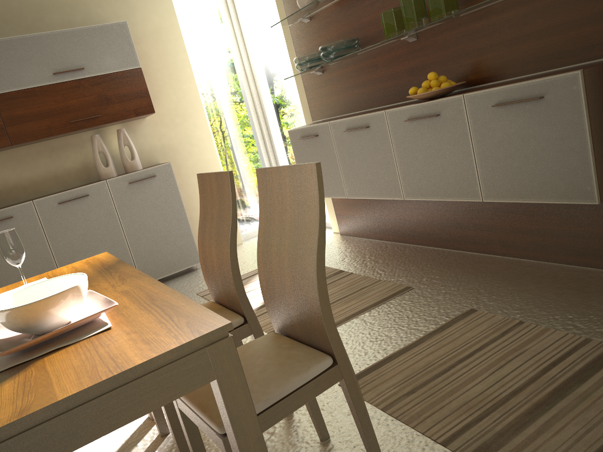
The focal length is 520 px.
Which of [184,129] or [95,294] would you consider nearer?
[95,294]

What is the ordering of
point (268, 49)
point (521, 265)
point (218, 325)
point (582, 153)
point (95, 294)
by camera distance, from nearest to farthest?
1. point (218, 325)
2. point (95, 294)
3. point (582, 153)
4. point (521, 265)
5. point (268, 49)

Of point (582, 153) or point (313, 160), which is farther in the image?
point (313, 160)

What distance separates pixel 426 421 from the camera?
186cm

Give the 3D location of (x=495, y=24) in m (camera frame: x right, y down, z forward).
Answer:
(1.02, -1.06, 2.74)

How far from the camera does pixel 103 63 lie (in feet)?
14.2

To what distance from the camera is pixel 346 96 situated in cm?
400

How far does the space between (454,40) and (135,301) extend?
2429 mm

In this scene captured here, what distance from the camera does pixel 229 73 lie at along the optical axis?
17.6 feet

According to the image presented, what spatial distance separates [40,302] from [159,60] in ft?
13.6

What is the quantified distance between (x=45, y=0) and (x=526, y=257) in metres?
4.25

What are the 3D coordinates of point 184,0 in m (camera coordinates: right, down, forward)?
(-1.14, -2.20, 5.08)

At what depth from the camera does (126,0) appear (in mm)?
4708

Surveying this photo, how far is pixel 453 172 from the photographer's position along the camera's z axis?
286 centimetres

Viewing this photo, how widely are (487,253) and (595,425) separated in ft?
5.75

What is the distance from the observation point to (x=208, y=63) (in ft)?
17.2

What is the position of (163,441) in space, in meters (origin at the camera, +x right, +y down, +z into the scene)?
(-0.57, 0.90, 2.17)

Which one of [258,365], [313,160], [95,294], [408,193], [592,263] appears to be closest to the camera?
[95,294]

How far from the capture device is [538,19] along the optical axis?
8.33 feet

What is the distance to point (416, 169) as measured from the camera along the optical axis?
122 inches

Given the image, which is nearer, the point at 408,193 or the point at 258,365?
the point at 258,365

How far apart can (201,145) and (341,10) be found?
2035 millimetres

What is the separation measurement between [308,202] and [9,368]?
33.0 inches
